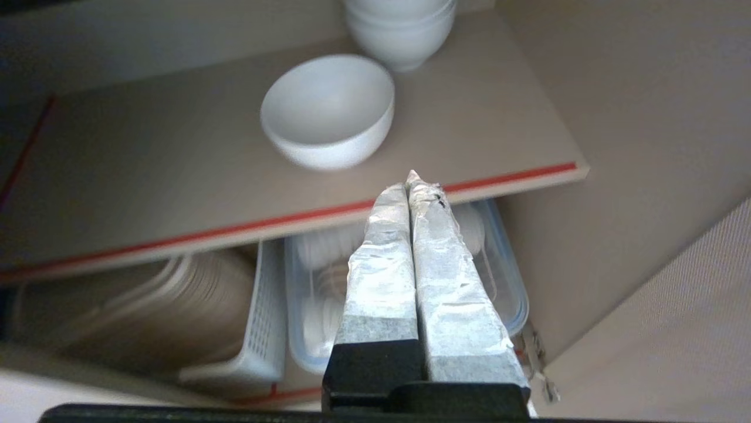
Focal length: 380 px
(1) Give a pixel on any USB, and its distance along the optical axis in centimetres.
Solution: I can't spot any USB.
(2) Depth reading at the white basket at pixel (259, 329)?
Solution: I'd say 56.5 centimeters.
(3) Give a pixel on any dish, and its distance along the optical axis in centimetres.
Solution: (329, 112), 37.1 centimeters
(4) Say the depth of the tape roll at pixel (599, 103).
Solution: I can't answer that: there isn't a tape roll in the photo.
